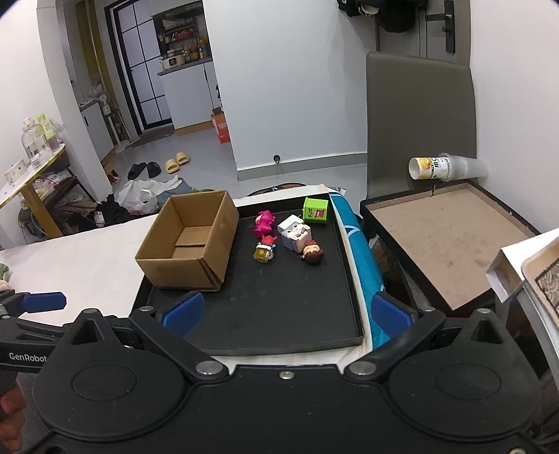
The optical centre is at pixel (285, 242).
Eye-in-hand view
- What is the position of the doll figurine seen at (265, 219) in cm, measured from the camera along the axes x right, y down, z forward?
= -5.1, -2.4, 58.1
